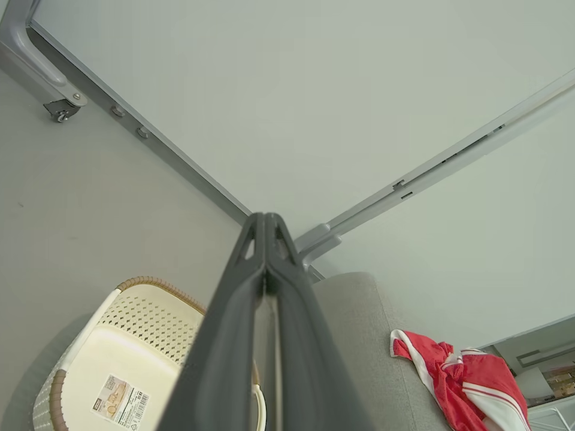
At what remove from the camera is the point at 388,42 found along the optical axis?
2.164 feet

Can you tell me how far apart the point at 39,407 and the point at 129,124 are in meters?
0.714

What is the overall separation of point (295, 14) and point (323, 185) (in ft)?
1.455

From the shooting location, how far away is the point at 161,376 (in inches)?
20.17

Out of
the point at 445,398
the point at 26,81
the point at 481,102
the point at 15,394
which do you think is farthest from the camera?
the point at 481,102

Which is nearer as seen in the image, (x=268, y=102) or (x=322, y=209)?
(x=268, y=102)

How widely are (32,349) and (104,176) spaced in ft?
1.277

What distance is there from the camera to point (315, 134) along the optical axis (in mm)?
789

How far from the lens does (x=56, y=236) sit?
0.493 meters

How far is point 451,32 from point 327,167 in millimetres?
409

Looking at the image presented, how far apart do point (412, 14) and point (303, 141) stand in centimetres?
36.0

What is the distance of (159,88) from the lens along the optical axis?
0.701 meters

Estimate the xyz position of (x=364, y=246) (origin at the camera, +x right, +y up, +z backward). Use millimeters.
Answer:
(258, -105, -1031)

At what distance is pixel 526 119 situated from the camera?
0.776 m

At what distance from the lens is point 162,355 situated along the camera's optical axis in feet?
1.721

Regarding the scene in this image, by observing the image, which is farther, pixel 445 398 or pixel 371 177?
pixel 371 177

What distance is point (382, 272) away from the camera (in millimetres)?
1104

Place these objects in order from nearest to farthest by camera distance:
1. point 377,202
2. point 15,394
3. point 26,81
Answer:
1. point 15,394
2. point 26,81
3. point 377,202

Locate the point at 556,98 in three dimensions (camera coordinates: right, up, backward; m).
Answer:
(0.652, 0.285, -0.744)

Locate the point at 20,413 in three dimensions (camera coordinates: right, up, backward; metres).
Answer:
(-0.352, -0.266, -0.344)

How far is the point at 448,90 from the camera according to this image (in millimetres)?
729

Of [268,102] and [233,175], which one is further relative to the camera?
[233,175]

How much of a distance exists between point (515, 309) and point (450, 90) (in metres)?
0.982
